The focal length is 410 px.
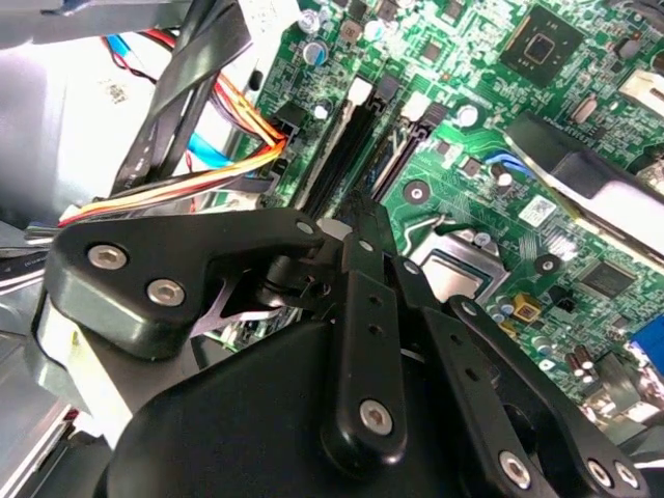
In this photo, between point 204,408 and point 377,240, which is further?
point 377,240

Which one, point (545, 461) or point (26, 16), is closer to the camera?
point (26, 16)

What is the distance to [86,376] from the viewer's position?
7.2 centimetres

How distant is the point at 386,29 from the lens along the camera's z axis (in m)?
0.152

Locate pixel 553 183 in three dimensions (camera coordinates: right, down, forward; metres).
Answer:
(0.059, -0.017, 0.109)

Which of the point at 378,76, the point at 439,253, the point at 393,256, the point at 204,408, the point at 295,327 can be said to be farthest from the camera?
the point at 439,253

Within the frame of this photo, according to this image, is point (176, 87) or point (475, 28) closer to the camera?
point (176, 87)

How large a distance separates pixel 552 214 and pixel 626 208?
0.082 metres

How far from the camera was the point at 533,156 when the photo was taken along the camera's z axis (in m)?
0.117

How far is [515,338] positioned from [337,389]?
18.7 cm

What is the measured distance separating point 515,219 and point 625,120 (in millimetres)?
56

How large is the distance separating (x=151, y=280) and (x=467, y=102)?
0.458 feet

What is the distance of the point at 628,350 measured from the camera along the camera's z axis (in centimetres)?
22.0

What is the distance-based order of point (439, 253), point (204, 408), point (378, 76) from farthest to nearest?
point (439, 253) → point (378, 76) → point (204, 408)

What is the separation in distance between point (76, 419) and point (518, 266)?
235 millimetres

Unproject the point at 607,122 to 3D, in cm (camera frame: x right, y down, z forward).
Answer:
(11.0, -4.9, 16.2)

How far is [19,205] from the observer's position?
23.4 centimetres

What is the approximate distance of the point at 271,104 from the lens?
0.171 m

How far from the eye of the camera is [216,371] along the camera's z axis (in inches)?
2.70

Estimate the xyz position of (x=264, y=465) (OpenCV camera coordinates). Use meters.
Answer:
(-0.009, 0.031, 0.058)

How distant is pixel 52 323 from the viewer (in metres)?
0.076

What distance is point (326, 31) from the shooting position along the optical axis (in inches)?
6.07

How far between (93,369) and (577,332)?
0.750 ft
